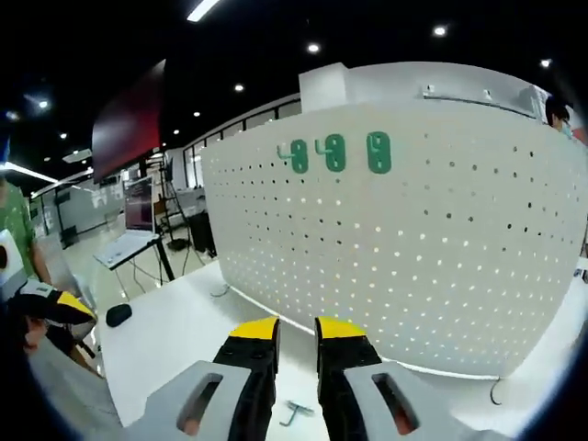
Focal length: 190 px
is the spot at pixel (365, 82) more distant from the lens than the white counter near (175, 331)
Yes.
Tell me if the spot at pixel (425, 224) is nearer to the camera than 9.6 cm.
No.
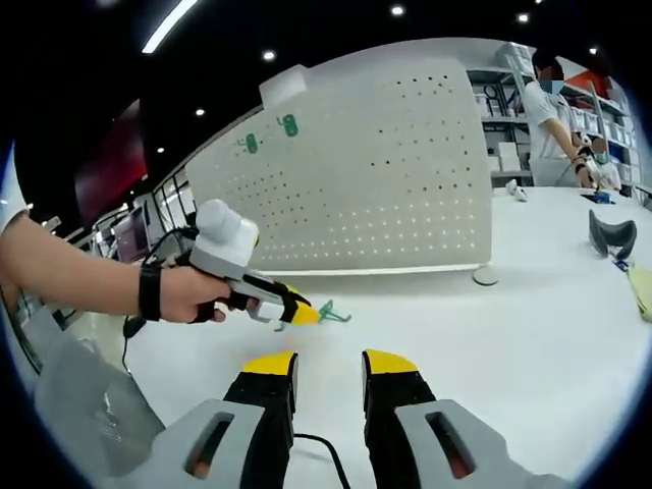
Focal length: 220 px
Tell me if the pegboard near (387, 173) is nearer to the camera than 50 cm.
Yes.
